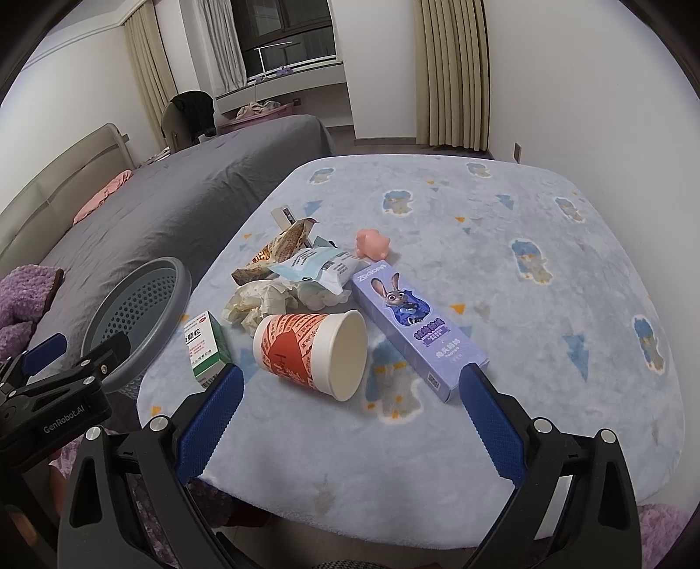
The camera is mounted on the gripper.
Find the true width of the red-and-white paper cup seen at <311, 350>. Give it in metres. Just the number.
0.06
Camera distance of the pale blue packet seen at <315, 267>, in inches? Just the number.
10
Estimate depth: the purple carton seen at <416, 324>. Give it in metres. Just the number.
0.23
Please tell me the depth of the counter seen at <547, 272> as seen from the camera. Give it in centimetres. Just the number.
28
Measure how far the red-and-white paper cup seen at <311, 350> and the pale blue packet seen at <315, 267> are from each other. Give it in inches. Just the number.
4
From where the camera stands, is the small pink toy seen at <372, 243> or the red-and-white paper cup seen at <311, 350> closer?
red-and-white paper cup
